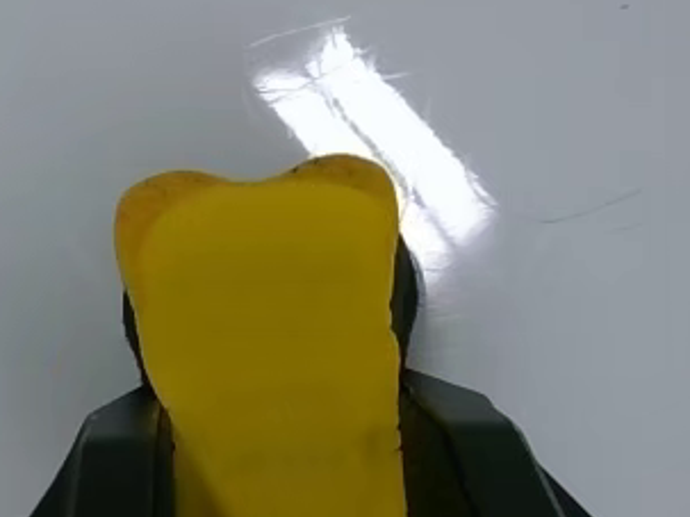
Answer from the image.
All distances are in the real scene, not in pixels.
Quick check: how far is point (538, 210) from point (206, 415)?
That's roughly 5.6 centimetres.
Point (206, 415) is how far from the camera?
Roughly 8.9 centimetres.
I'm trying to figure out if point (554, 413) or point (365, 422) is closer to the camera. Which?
Point (365, 422) sits closer.
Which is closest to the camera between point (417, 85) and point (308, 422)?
Point (308, 422), I think.
